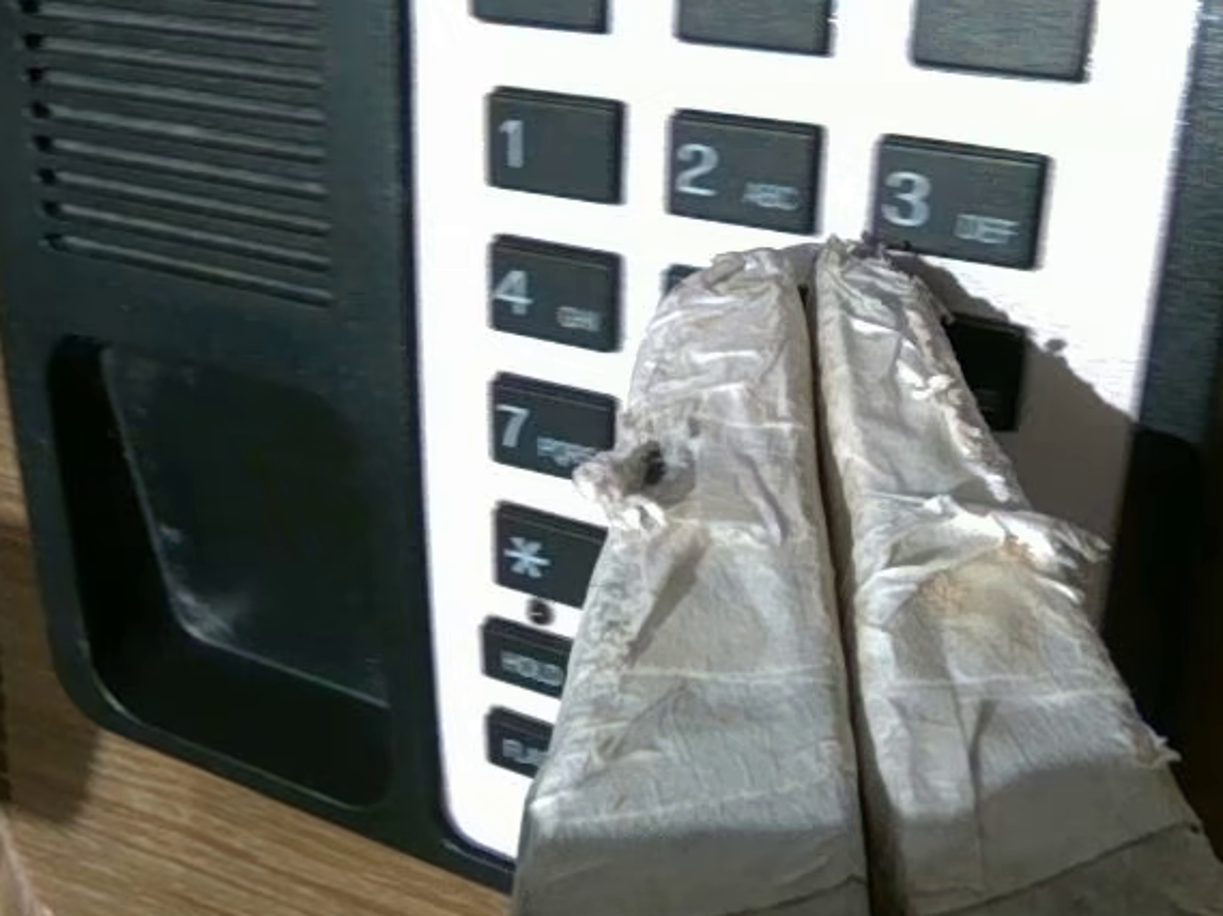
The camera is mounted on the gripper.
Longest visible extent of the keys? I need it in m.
about 0.015 m
